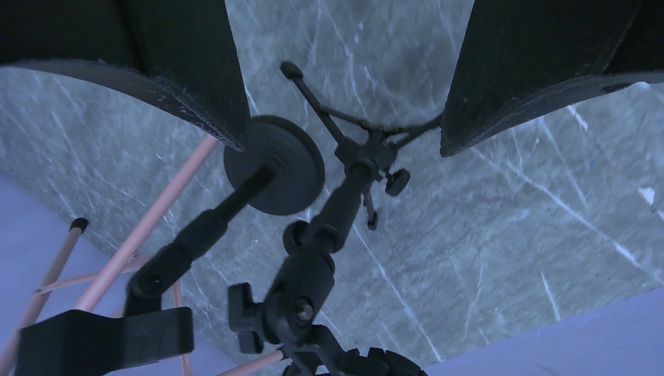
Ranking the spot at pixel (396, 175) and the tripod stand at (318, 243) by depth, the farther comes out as the spot at pixel (396, 175).
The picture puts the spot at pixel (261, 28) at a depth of 29.2 centimetres.
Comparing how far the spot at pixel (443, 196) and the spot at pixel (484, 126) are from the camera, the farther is the spot at pixel (443, 196).
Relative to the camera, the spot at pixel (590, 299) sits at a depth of 32.0 centimetres.
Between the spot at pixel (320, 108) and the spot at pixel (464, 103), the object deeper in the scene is the spot at pixel (320, 108).
